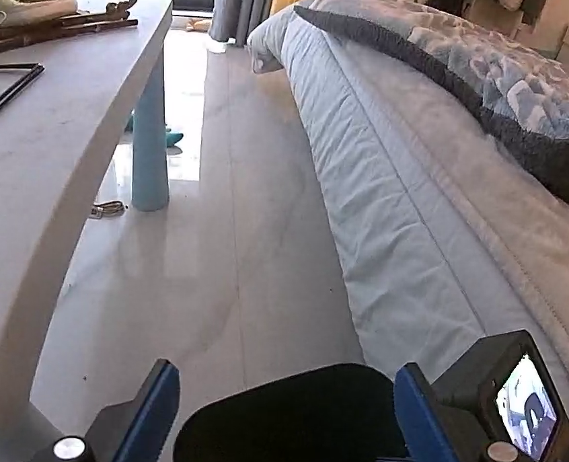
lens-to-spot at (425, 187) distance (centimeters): 44
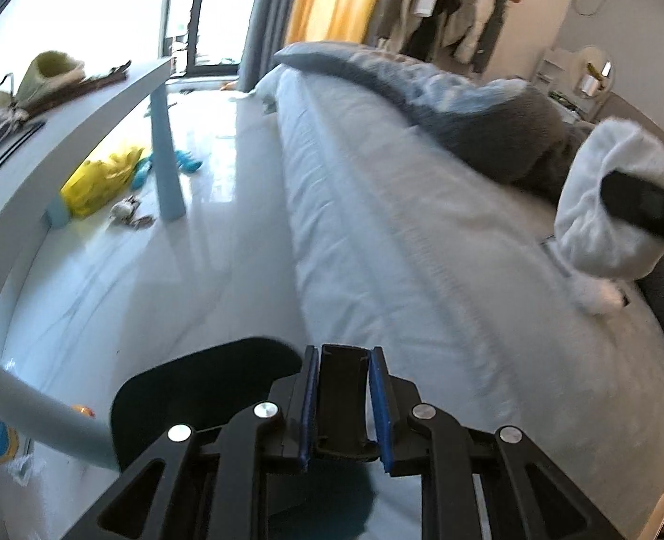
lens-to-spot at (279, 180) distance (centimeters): 95
